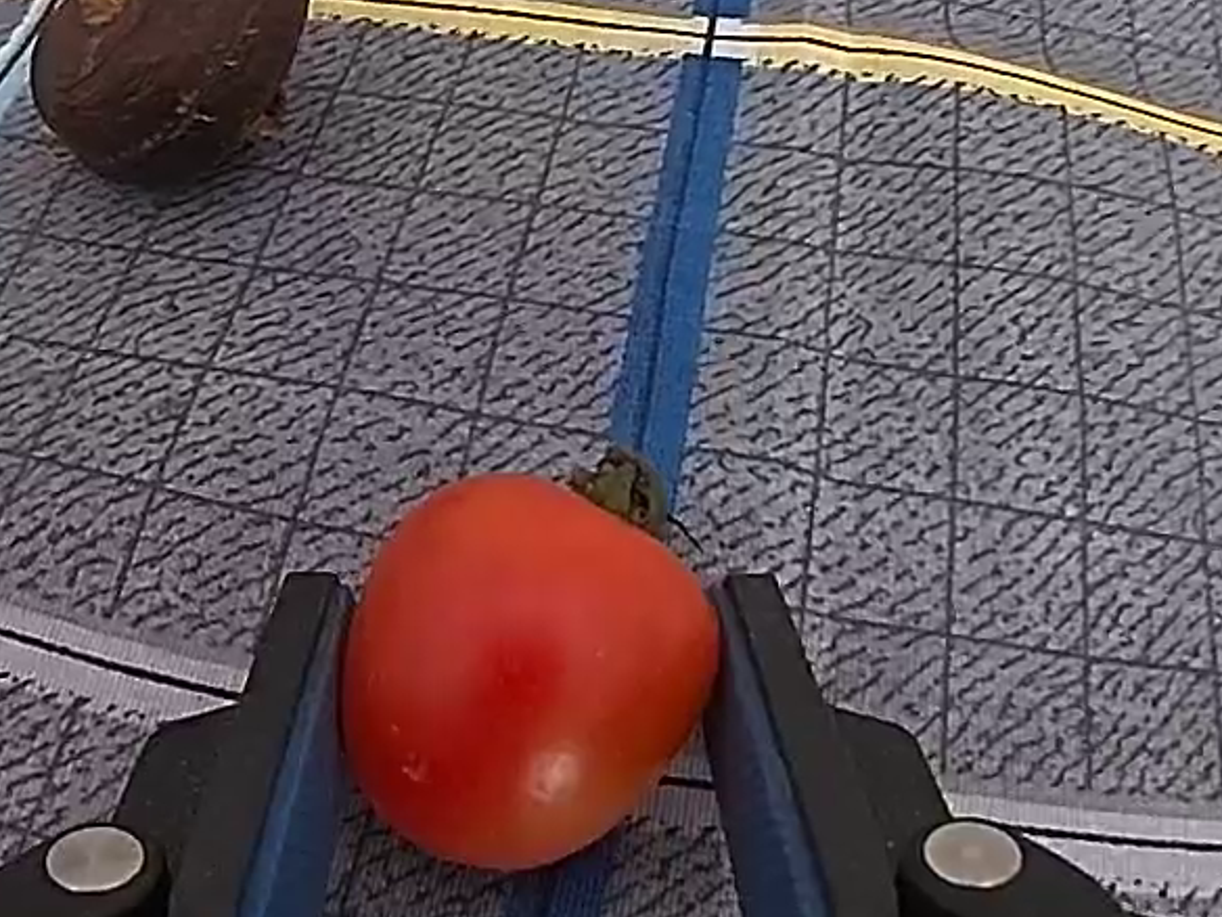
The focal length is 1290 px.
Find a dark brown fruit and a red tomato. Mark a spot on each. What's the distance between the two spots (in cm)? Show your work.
Dark brown fruit: pixel (168, 49), depth ≈ 15.1 cm
Red tomato: pixel (528, 643), depth ≈ 9.8 cm
Offset across the image ≈ 7.2 cm
Depth offset = 15.1 − 9.8 = 5.3 cm
Total distance = √(offset across the image² + depth offset²) = √(7.2² + 5.3²) = 8.9 cm
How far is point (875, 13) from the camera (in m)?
0.191
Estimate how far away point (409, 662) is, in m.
0.101
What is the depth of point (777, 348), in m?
0.151
